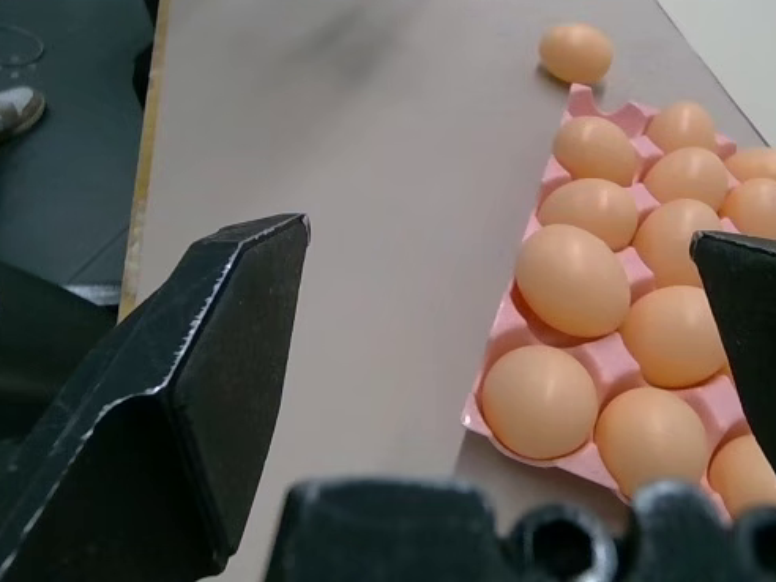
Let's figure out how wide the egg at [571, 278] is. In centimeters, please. 4.9cm
